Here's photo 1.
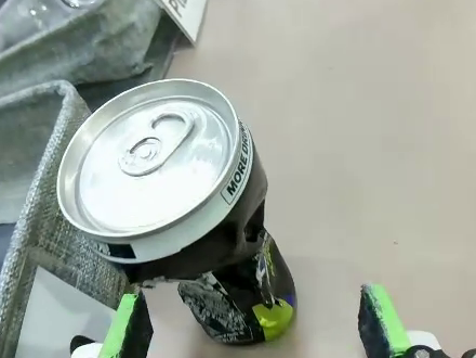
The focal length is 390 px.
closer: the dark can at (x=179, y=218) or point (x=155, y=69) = The dark can at (x=179, y=218).
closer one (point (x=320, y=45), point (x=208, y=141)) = Point (x=208, y=141).
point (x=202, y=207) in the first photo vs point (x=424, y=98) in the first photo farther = Point (x=424, y=98) in the first photo.
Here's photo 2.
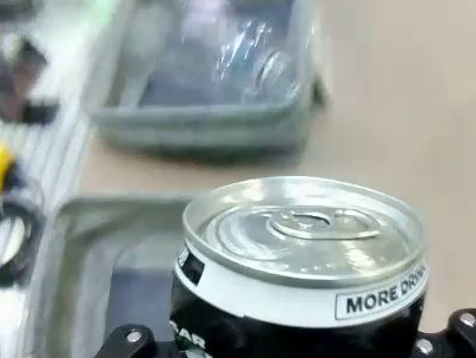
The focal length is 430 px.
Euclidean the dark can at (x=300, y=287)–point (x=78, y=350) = 13 in.
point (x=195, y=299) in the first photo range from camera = 7 in.
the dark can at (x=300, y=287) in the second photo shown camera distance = 3 in.
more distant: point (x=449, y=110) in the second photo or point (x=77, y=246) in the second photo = Point (x=449, y=110) in the second photo.
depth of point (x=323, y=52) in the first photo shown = 13 in.
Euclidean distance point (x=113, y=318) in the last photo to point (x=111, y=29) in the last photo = 12 in.
